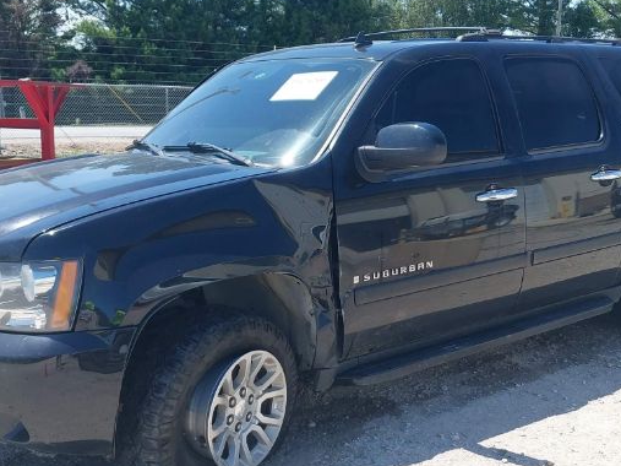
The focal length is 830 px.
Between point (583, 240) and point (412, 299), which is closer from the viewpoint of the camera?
point (412, 299)

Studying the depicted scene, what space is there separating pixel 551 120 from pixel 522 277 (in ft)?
3.21

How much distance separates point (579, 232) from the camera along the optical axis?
5.02 metres

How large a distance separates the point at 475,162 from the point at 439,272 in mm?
659

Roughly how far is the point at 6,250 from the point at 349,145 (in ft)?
5.31

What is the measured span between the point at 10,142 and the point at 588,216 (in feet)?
69.0

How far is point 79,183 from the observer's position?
12.3 ft

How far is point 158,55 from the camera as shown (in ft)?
127

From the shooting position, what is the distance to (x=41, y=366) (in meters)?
3.06

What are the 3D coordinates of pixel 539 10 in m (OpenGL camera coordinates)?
(14.26, 13.81, -52.28)

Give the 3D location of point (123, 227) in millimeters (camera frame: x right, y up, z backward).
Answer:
(-730, 20, -3254)

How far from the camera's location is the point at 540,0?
52122mm

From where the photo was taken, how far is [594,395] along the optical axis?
4.74 meters

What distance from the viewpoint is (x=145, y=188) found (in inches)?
139

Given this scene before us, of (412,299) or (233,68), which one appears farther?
(233,68)

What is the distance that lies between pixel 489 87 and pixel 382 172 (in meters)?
1.09

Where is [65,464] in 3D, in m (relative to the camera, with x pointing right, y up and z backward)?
(-1.14, -1.07, -3.83)

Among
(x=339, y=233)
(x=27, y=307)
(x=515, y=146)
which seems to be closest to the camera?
(x=27, y=307)

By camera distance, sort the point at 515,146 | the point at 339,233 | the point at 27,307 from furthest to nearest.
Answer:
the point at 515,146
the point at 339,233
the point at 27,307

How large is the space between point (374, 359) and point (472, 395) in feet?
2.83

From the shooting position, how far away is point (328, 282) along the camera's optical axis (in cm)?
382

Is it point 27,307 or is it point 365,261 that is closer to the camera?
point 27,307

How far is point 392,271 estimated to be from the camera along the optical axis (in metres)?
4.03
